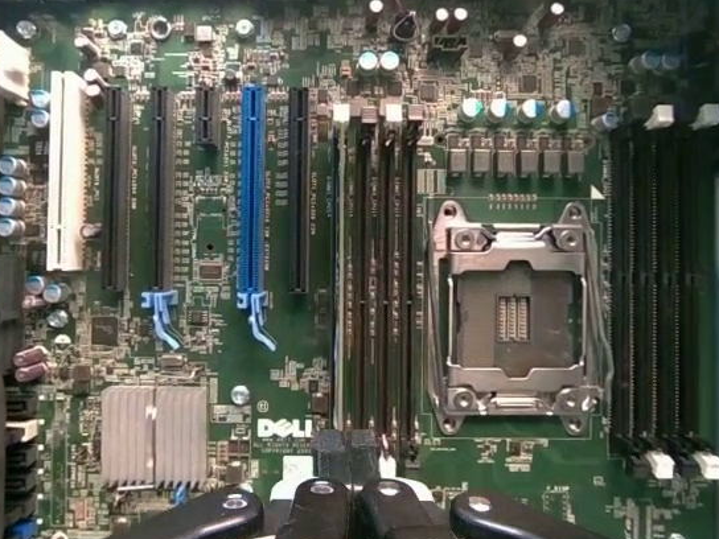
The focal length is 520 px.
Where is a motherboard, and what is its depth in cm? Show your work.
Position in the image: (414, 219)
Endpoints: (29, 268), (707, 265)
Size in the image = √((707 − 29)² + (268 − 265)²) = 678 px
Real size ≈ 30.6 cm
Depth = focal length × real size / size in the image = 520 × 30.6 / 678 = 23.5 cm
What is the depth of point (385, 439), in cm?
22.8
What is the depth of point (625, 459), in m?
0.23
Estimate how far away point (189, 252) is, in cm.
23.6
